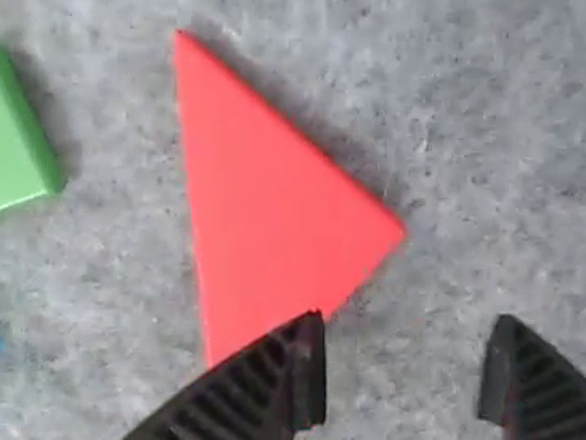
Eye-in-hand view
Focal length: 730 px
distance camera to the surface at column 371, row 285 ... 0.18 m.
the surface at column 543, row 378 vs the surface at column 170, row 12 nearer ... The surface at column 543, row 378.
the surface at column 437, row 293 depth (from camera) ... 0.18 m.
camera depth of the surface at column 374, row 130 ... 0.17 m.
the surface at column 170, row 12 distance from the surface at column 31, row 172 ... 0.05 m.
sensor-to-surface at column 31, row 172 distance ... 0.17 m.
the surface at column 167, row 206 camera depth ... 0.18 m.
